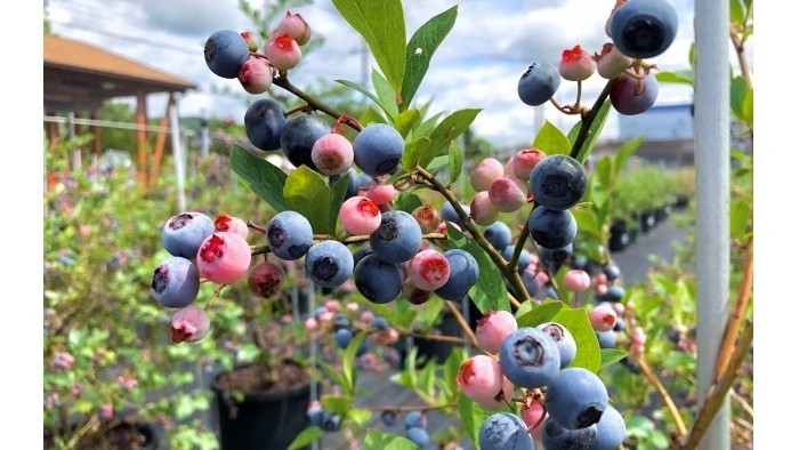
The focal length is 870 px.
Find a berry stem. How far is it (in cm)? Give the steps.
Pixel: (478, 236)
Edges: (420, 166), (527, 299)
Size in the image = sqrt((527 - 420)**2 + (299 - 166)**2) = 171 px
True size ~ 5.0 cm
Distance = focal length * true size / size in the image = 870 * 5.0 / 171 = 25.4 cm
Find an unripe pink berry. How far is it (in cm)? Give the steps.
Pixel: (224, 257)
Edges: (199, 270), (249, 244)
Size in the image = sqrt((249 - 199)**2 + (270 - 244)**2) = 56 px
True size ~ 1.4 cm
Distance = focal length * true size / size in the image = 870 * 1.4 / 56 = 21.8 cm
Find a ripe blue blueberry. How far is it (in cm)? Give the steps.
Pixel: (575, 398)
Edges: (562, 425), (589, 370)
Size in the image = sqrt((589 - 562)**2 + (425 - 370)**2) = 61 px
True size ~ 1.4 cm
Distance = focal length * true size / size in the image = 870 * 1.4 / 61 = 20.0 cm
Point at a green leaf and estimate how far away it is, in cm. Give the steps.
Pixel: (424, 51)
Edges: (402, 107), (456, 5)
Size in the image = sqrt((456 - 402)**2 + (107 - 5)**2) = 115 px
True size ~ 3.5 cm
Distance = focal length * true size / size in the image = 870 * 3.5 / 115 = 26.5 cm
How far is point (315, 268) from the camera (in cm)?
22.5
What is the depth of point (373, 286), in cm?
23.1
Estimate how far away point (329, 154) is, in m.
0.233
